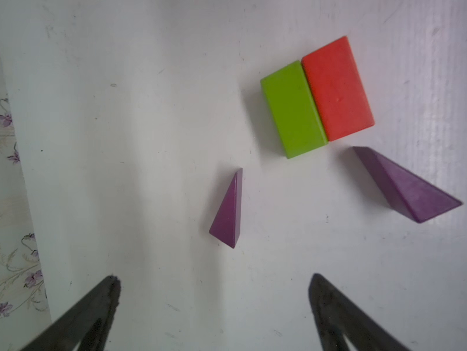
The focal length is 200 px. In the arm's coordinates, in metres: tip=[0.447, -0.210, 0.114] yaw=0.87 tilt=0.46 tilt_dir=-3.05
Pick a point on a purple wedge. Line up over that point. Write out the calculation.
Purple wedge: at (228, 215)
Going straight down, the gripper lands at: (250, 211)
Error right in the picture ≈ -0.015 m
Error up in the picture ≈ 0.004 m
Picture right, in the arm's axes = (cos(yaw), sin(yaw)) = (cos(0.87), sin(0.87)) = (0.645, 0.764)
Picture up, in the arm's axes = (-sin(yaw), cos(yaw)) = (-0.764, 0.645)
Move = error right × picture right + error up × picture up = -0.015 × (0.645, 0.764) + 0.004 × (-0.764, 0.645) = (-0.013, -0.009) m
Target = tip + move = (0.447, -0.210) + (-0.013, -0.009) = (0.434, -0.219) m
Distance to move = √((-0.013)² + (-0.009)²) = 0.016 m
Lined up to begin with (within 0.02 m)? 0.016 < 0.02, so yes
